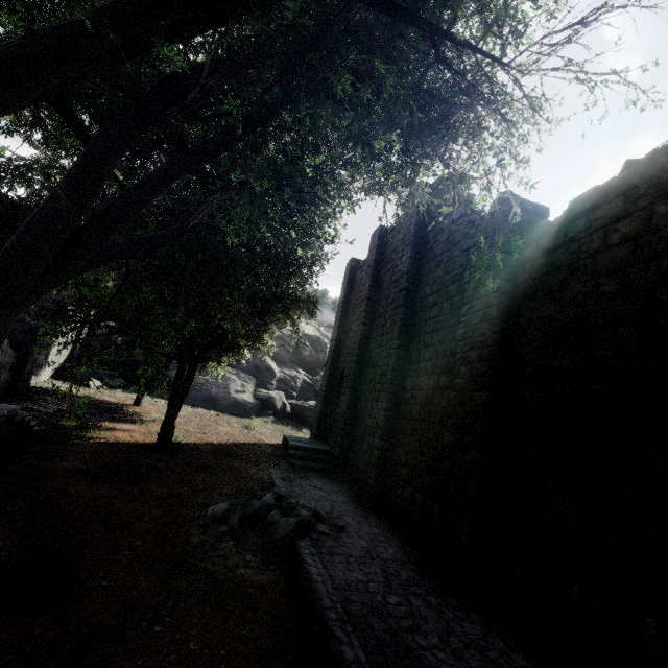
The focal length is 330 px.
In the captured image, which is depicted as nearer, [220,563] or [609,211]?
[609,211]

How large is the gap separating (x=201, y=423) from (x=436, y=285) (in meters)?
14.7

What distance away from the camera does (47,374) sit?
19.6 m

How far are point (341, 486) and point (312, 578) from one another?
800 centimetres

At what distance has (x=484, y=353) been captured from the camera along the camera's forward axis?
766cm

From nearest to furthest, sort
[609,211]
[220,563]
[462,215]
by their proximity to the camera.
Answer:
1. [609,211]
2. [220,563]
3. [462,215]

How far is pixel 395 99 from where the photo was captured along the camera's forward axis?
3447 mm

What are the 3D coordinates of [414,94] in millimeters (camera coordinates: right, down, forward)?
(859, -2544, 3547)

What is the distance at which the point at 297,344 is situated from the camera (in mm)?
15109

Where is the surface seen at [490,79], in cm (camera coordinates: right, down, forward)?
(157, -255, 335)

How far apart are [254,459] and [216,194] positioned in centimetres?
1278

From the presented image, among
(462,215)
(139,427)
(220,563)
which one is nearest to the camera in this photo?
(220,563)

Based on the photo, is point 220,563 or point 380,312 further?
point 380,312

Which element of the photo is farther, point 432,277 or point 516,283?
point 432,277

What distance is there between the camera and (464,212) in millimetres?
10914

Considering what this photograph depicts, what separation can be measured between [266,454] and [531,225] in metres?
13.9

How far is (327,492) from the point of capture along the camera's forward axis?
12273mm

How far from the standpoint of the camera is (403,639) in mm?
4887

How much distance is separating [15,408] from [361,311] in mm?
13424

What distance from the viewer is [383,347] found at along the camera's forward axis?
528 inches

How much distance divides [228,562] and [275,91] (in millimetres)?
7949

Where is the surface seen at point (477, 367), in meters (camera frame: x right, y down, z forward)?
(3.34, 0.79, 7.78)

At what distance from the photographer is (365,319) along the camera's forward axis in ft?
55.1
